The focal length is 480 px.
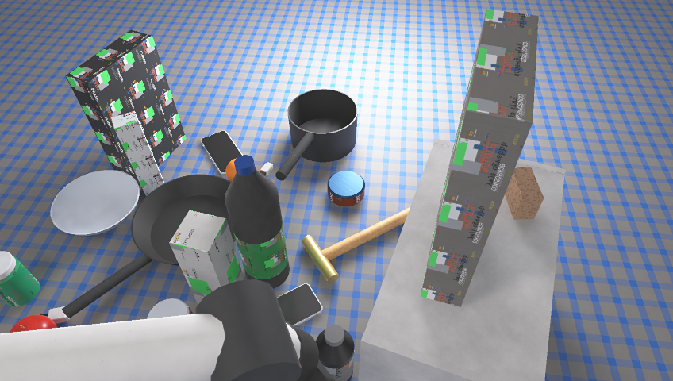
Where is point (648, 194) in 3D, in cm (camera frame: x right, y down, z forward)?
(71.1, 1.0, 108.6)

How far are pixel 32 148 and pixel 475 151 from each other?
3.911 ft

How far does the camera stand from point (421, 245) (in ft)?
2.192

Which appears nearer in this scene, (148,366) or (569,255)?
(148,366)

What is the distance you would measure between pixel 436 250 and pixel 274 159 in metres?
0.707

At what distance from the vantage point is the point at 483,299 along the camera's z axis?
61.2cm

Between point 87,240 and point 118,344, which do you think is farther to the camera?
point 87,240

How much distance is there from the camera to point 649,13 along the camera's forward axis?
1619 mm

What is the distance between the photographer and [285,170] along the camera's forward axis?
979 millimetres

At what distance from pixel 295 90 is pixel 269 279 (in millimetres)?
640

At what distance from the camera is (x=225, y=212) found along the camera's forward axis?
1058mm

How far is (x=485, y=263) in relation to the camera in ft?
2.124

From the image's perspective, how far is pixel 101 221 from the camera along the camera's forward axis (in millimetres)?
1043

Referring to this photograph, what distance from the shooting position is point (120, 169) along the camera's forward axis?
3.577 ft

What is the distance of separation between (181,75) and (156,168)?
0.467m

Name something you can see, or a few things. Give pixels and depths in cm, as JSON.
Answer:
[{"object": "bowl", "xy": [95, 202], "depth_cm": 108.0}, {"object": "box", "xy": [125, 91], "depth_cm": 98.7}, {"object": "bottle", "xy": [336, 352], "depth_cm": 72.6}]

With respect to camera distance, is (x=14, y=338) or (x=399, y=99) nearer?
(x=14, y=338)

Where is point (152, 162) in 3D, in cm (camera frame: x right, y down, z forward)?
(-39.9, -6.1, 103.5)
